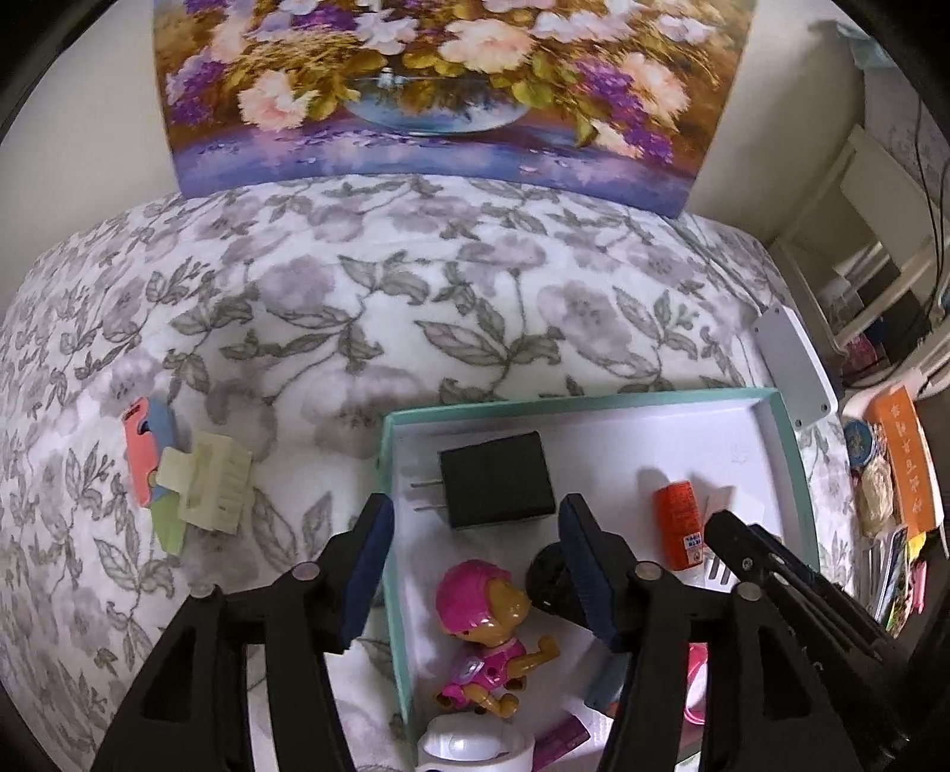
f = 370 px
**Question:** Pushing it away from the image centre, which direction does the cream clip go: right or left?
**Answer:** left

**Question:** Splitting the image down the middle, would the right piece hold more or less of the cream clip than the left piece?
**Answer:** less

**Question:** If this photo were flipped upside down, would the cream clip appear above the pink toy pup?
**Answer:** no

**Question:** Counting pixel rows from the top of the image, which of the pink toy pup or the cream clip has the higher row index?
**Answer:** the pink toy pup

